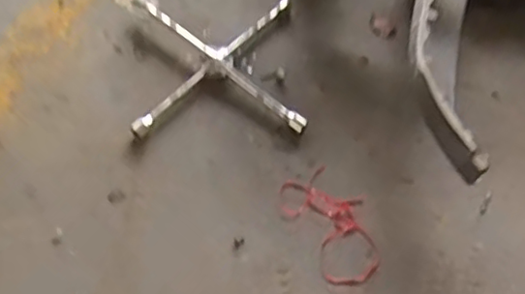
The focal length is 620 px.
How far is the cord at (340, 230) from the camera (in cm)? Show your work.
Opposite edges: (291, 180), (356, 284)
Real size ≈ 21.3 cm
Apparent size = √((356 - 291)² + (284 - 180)²) = 123 px
Distance = focal length × real size / apparent size = 620 × 21.3 / 123 = 107.4 cm
